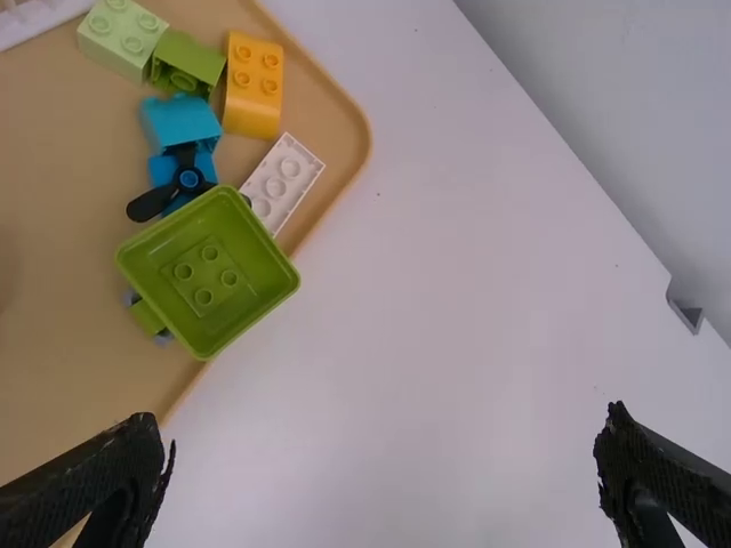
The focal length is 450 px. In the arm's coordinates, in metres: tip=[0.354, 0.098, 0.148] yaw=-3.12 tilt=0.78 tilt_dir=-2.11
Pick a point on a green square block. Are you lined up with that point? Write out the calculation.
Green square block: at (189, 67)
Where the gripper would land if it went straight down: (228, 392)
Gap right in the image ≈ -0.036 m
Gap up in the image ≈ 0.169 m
Image right, in the arm's axes = (cos(yaw), sin(yaw)) = (cos(-3.12), sin(-3.12)) = (-1.000, -0.022)
Image up, in the arm's axes = (-sin(yaw), cos(yaw)) = (0.022, -1.000)
Move = gap right * image right + gap up * image up = -0.036 * (-1.000, -0.022) + 0.169 * (0.022, -1.000) = (0.040, -0.168) m
New position = tip + move = (0.354, 0.098) + (0.040, -0.168) = (0.394, -0.070) m
Length of the move = sqrt(0.040^2 + (-0.168)^2) = 0.173 m
Lined up (within 0.02 m)? 0.173 >= 0.02, so no
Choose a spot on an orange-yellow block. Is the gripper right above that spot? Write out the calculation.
Orange-yellow block: at (255, 77)
Where the gripper would land if it went straight down: (228, 392)
Gap right in the image ≈ 0.000 m
Gap up in the image ≈ 0.182 m
Image right, in the arm's axes = (cos(yaw), sin(yaw)) = (cos(-3.12), sin(-3.12)) = (-1.000, -0.022)
Image up, in the arm's axes = (-sin(yaw), cos(yaw)) = (0.022, -1.000)
Move = gap right * image right + gap up * image up = 0.000 * (-1.000, -0.022) + 0.182 * (0.022, -1.000) = (0.004, -0.182) m
New position = tip + move = (0.354, 0.098) + (0.004, -0.182) = (0.358, -0.084) m
Length of the move = sqrt(0.004^2 + (-0.182)^2) = 0.182 m
Lined up (within 0.02 m)? 0.182 >= 0.02, so no
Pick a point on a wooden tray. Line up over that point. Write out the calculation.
Wooden tray: at (80, 368)
Where the gripper would land if it went straight down: (228, 392)
Gap right in the image ≈ -0.074 m
Gap up in the image ≈ 0.015 m
Image right, in the arm's axes = (cos(yaw), sin(yaw)) = (cos(-3.12), sin(-3.12)) = (-1.000, -0.022)
Image up, in the arm's axes = (-sin(yaw), cos(yaw)) = (0.022, -1.000)
Move = gap right * image right + gap up * image up = -0.074 * (-1.000, -0.022) + 0.015 * (0.022, -1.000) = (0.074, -0.013) m
New position = tip + move = (0.354, 0.098) + (0.074, -0.013) = (0.428, 0.085) m
Length of the move = sqrt(0.074^2 + (-0.013)^2) = 0.075 m
Already lined up (within 0.02 m)? 0.075 >= 0.02, so no
